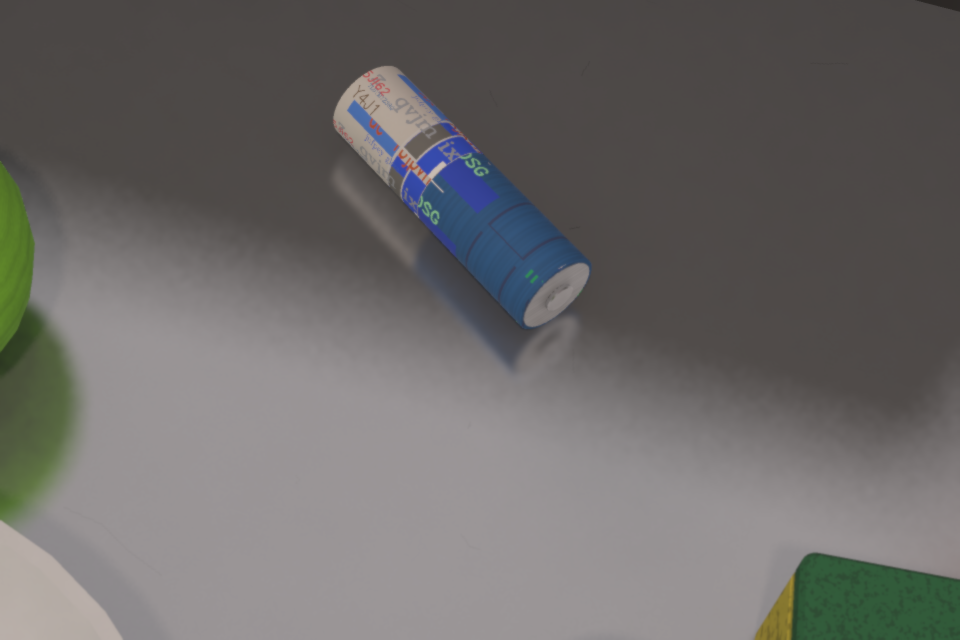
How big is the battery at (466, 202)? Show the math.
True size ~ 7.3 cm
Endpoints: (351, 84), (567, 306)
Size in the image = sqrt((567 - 351)**2 + (306 - 84)**2) = 310 px
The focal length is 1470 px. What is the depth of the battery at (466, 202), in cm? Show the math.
Depth = focal length * true size / size in the image = 1470 * 7.3 / 310 = 34.6 cm
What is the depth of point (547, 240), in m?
0.320
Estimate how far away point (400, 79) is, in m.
0.344
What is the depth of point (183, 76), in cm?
36.5
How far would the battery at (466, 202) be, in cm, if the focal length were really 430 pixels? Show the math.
Depth = focal length * true size / size in the image = 430 * 7.3 / 310 = 10.1 cm
